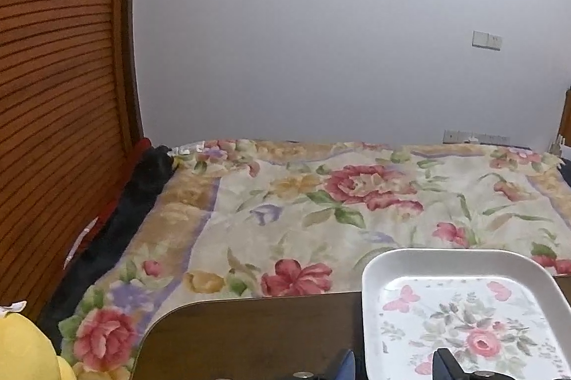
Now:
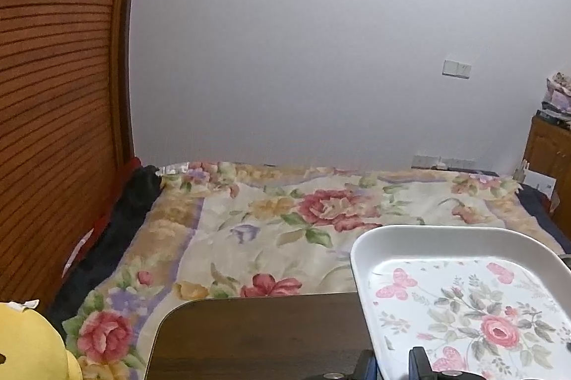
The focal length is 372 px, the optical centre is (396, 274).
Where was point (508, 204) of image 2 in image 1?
[551, 180]
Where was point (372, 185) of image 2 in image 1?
[405, 160]
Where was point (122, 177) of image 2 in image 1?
[131, 160]
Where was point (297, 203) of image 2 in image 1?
[324, 180]
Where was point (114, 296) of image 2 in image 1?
[116, 291]
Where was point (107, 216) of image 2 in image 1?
[113, 202]
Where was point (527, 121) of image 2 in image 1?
[561, 94]
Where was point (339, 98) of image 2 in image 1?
[364, 72]
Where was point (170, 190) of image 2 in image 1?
[184, 170]
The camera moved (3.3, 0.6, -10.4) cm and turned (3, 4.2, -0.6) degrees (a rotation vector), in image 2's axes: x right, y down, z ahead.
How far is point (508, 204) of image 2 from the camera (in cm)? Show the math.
Same point in image 1: (551, 180)
Lens distortion: too large to triangulate
Estimated depth ≈ 135.4 cm
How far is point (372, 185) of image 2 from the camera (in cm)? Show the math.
Same point in image 1: (405, 160)
Lens distortion: small
With the camera's turn undone = (405, 160) rotated by (-3, -4.2, 0.6) degrees = (379, 181)
Disparity in x = 379 − 372 = 7 px, too small to triangulate
Estimated depth ≈ 131.7 cm
